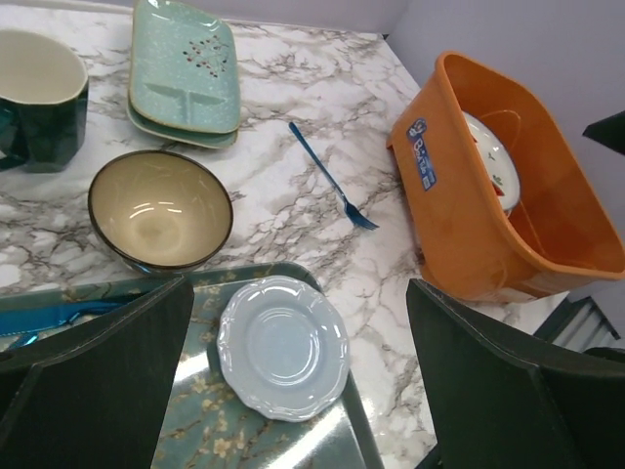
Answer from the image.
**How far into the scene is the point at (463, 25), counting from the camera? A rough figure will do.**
81 centimetres.

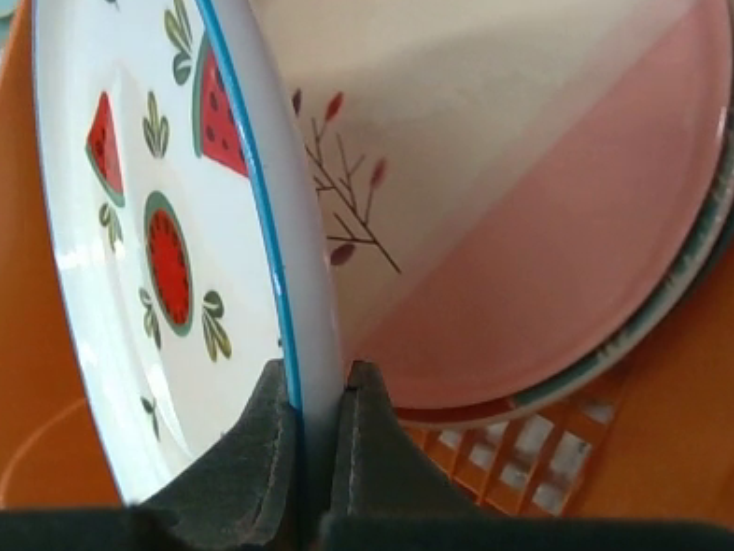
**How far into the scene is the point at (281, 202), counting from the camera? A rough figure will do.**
11 centimetres.

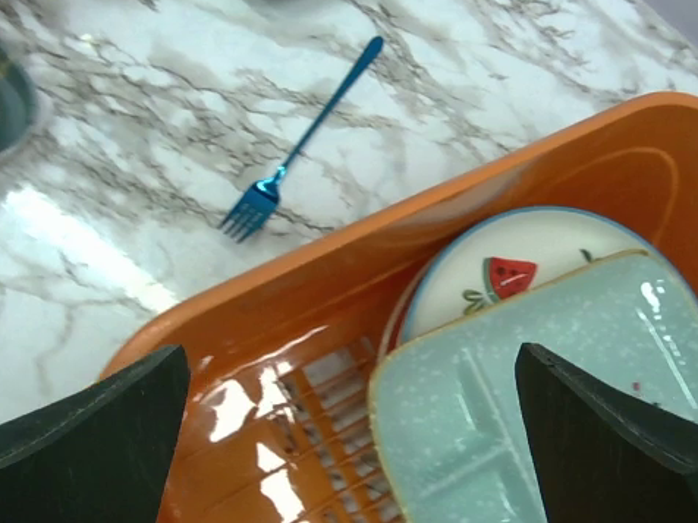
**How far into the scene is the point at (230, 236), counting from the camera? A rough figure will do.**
40 centimetres.

